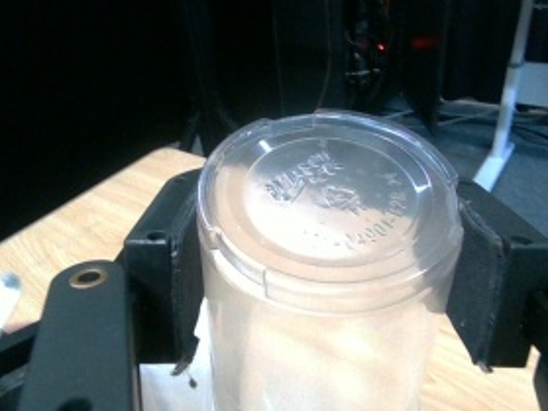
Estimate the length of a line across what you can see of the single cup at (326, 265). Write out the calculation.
Physical size ≈ 4.7 cm
Endpoints: (203, 265), (454, 265)
Apparent size = 454 - 203 = 251 px
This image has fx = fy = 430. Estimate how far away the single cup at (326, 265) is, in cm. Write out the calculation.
Depth = focal length × physical size / apparent size = 430 × 4.7 / 251 = 8.1 cm
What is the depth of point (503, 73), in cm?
197.7
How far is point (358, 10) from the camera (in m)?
1.88
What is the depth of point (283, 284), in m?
0.07
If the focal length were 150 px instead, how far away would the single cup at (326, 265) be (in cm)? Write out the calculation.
Depth = focal length × physical size / apparent size = 150 × 4.7 / 251 = 2.8 cm
